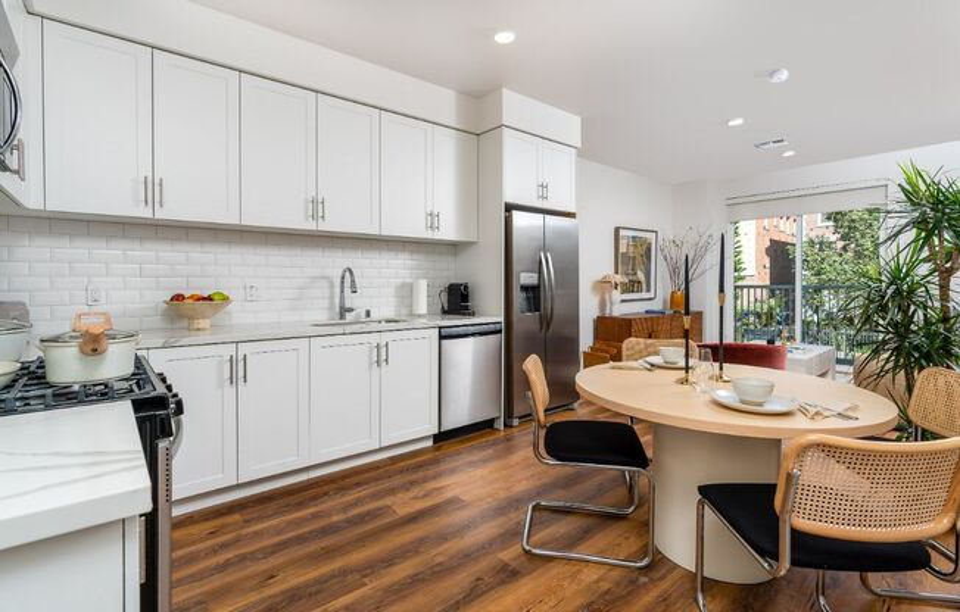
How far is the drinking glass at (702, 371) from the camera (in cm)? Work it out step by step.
Edges: (702, 349), (702, 393)
Actual size ≈ 19.9 cm
Apparent size = 393 - 349 = 44 px
Focal length ≈ 490 px
Distance = focal length * actual size / apparent size = 490 * 19.9 / 44 = 221.6 cm
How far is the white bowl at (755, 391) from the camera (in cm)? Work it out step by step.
Edges: (731, 384), (774, 389)
Actual size ≈ 14.5 cm
Apparent size = sqrt((774 - 731)^2 + (389 - 384)^2) = 43 px
Distance = focal length * actual size / apparent size = 490 * 14.5 / 43 = 165.2 cm
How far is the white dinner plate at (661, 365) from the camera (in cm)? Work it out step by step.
Edges: (642, 359), (698, 364)
Actual size ≈ 27.6 cm
Apparent size = sqrt((698 - 642)^2 + (364 - 359)^2) = 56 px
Distance = focal length * actual size / apparent size = 490 * 27.6 / 56 = 241.5 cm
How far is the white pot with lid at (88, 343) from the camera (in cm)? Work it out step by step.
Edges: (39, 342), (138, 342)
Actual size ≈ 27.4 cm
Apparent size = 138 - 39 = 99 px
Distance = focal length * actual size / apparent size = 490 * 27.4 / 99 = 135.6 cm
